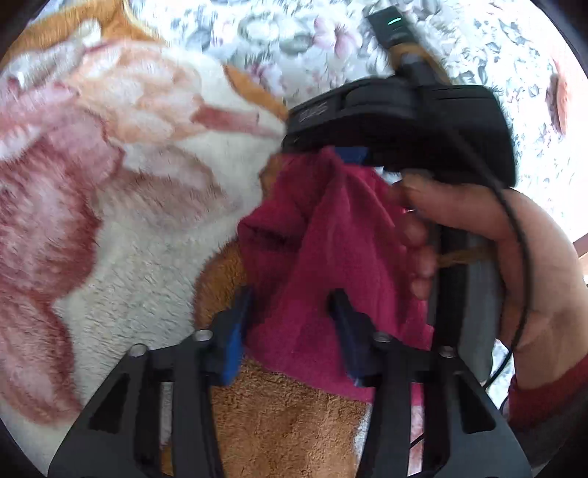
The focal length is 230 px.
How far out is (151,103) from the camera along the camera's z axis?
0.128 m

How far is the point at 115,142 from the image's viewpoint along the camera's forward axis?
0.100 meters

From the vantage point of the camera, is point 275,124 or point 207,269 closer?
point 207,269

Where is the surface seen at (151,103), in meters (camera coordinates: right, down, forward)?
(-0.109, -0.108, 0.129)

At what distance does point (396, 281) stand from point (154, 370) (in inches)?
6.63

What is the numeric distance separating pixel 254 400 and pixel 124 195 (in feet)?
0.428

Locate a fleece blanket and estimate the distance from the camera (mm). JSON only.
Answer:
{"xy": [128, 221], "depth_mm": 95}

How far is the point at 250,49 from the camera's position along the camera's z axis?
20.2 centimetres

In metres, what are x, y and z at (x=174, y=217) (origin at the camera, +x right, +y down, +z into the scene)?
(-0.064, -0.013, 0.114)

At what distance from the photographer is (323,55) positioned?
0.204 m

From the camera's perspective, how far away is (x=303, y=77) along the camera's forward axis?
22.5 cm

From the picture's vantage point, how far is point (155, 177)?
0.371 feet

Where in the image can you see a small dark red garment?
[330, 257]

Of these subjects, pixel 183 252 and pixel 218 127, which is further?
pixel 218 127

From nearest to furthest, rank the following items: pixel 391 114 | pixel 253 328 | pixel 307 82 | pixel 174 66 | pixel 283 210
pixel 391 114
pixel 253 328
pixel 283 210
pixel 174 66
pixel 307 82

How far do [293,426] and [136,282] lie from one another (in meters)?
0.117

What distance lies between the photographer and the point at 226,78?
7.62 inches

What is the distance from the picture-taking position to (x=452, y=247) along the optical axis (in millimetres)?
90

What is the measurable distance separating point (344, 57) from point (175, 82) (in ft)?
0.644
